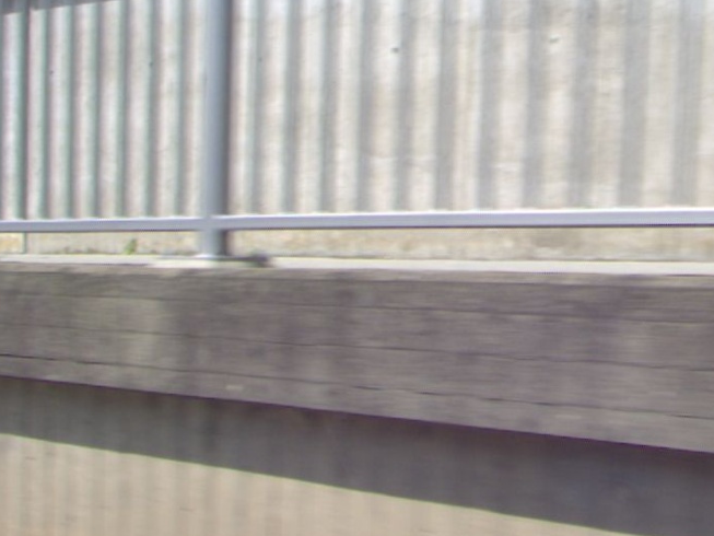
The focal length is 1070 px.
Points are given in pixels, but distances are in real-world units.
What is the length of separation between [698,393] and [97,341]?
73.6 inches

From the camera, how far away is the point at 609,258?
626 centimetres

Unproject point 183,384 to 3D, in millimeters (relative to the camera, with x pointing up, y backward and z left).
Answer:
(-307, -3036, 459)

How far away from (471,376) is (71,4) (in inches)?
77.3

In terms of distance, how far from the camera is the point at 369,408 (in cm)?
259

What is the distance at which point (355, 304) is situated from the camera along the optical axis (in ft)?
8.73

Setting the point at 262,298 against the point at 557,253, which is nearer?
the point at 262,298

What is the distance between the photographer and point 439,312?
2.50m

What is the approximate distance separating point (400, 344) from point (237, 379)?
0.55m

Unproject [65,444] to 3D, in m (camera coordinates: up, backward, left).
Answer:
(-0.54, -3.58, 0.90)

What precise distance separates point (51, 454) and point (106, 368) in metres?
0.52

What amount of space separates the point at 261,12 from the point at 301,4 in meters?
0.12

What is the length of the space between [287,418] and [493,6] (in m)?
1.18

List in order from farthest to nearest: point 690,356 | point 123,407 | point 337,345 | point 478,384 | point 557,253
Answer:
point 557,253, point 123,407, point 337,345, point 478,384, point 690,356

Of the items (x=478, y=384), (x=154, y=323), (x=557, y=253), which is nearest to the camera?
(x=478, y=384)

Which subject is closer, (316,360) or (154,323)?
(316,360)

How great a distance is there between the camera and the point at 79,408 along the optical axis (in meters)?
3.52

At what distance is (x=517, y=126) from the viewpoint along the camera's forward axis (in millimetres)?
6687

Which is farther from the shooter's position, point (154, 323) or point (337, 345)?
point (154, 323)

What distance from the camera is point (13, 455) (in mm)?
3757

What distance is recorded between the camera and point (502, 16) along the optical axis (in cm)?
259

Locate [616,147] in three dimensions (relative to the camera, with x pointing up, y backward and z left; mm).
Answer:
(689, -6227, -1540)

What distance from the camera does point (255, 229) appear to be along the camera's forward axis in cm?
309
